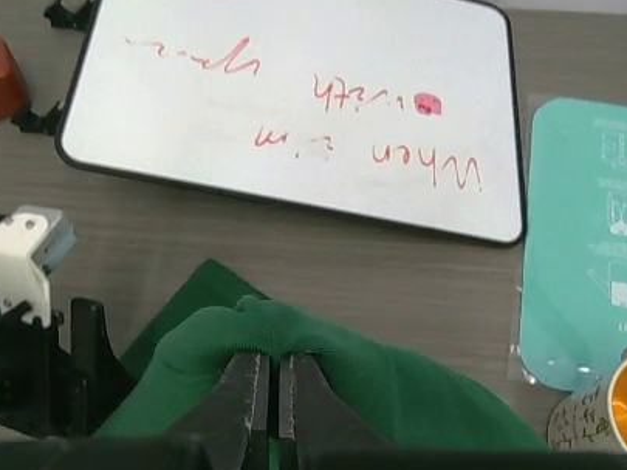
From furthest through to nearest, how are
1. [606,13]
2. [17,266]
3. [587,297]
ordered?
[606,13], [587,297], [17,266]

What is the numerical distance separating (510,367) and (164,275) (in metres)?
0.313

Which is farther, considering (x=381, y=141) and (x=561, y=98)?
(x=561, y=98)

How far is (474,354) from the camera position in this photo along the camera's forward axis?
0.513 metres

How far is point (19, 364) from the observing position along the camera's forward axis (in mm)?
369

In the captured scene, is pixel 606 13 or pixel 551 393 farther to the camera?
pixel 606 13

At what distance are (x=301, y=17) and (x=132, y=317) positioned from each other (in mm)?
331

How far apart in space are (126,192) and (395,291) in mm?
278

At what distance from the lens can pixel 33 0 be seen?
0.719m

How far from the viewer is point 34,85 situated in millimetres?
659

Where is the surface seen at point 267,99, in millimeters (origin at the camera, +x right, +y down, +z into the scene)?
(-42, -121, 554)

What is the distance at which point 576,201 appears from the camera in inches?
22.84

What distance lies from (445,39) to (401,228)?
229 mm

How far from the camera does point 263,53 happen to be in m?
0.577

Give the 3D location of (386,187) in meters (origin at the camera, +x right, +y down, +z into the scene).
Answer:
(0.064, -0.041, 0.545)

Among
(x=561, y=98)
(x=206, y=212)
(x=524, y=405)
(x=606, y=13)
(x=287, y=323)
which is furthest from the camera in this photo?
(x=606, y=13)

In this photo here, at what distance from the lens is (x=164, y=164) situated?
0.497m

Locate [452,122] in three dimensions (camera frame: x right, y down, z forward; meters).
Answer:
(0.133, -0.107, 0.597)

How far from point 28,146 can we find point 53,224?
0.942 feet

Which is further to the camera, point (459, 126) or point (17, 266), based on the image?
point (459, 126)

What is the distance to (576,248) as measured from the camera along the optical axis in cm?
55.8

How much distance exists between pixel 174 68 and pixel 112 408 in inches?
11.70

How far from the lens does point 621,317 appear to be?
52.7 centimetres
